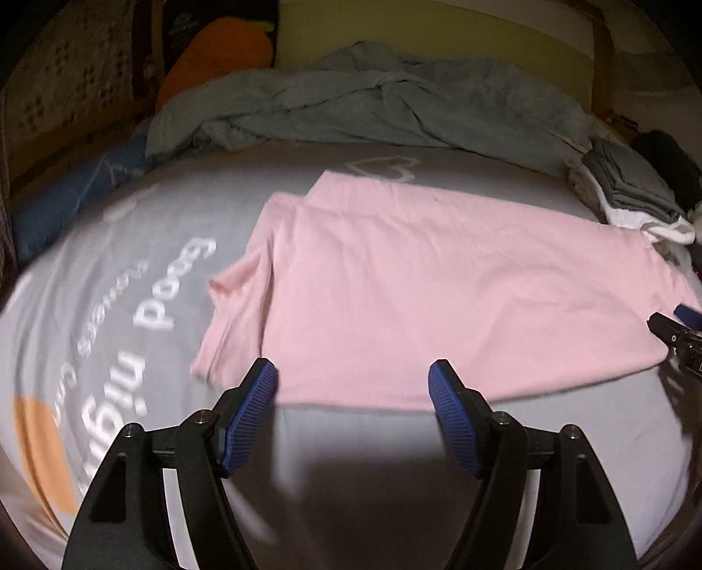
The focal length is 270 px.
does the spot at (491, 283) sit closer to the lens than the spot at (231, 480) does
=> No
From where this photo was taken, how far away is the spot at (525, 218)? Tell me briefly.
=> Approximately 206 mm.
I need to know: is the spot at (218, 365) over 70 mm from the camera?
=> Yes
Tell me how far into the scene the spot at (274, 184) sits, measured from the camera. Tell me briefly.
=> Somewhere near 295 mm.
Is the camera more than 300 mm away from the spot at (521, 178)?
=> Yes
